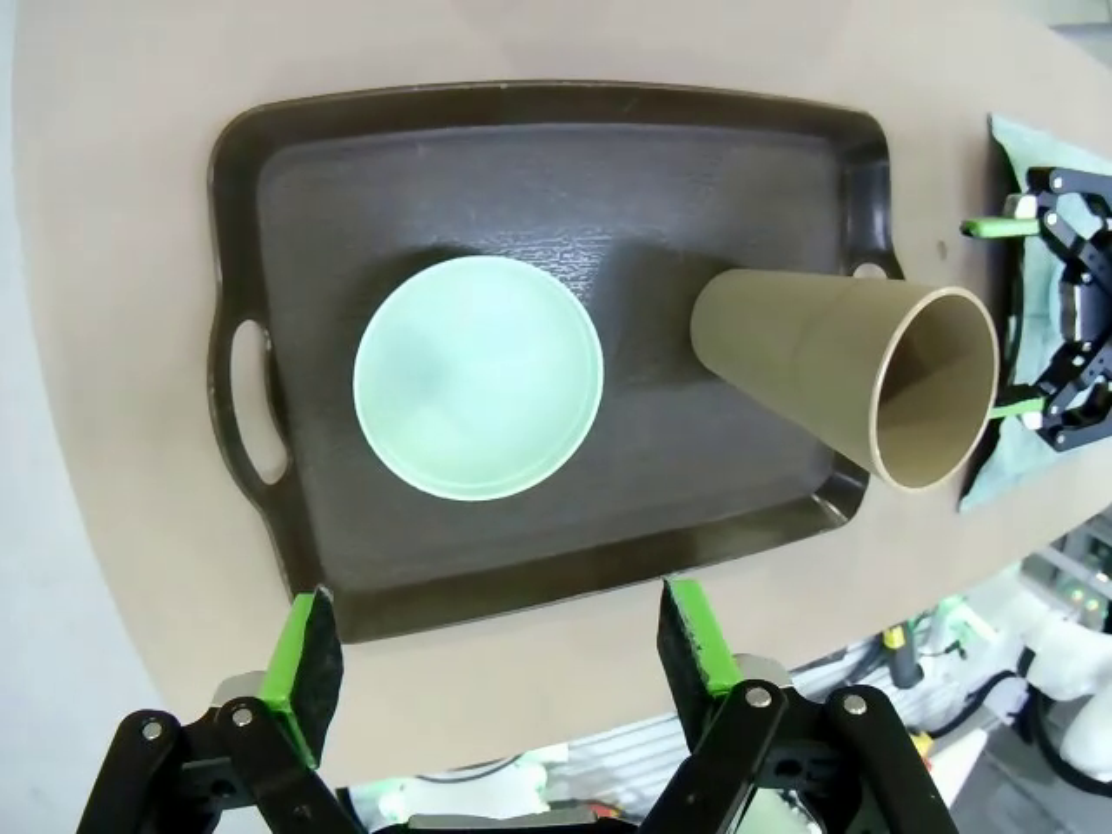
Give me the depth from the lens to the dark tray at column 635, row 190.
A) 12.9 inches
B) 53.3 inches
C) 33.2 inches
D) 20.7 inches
A) 12.9 inches
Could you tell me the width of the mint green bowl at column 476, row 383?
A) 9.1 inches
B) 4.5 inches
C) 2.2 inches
B) 4.5 inches
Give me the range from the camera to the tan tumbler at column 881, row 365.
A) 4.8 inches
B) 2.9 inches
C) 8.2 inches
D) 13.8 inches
C) 8.2 inches
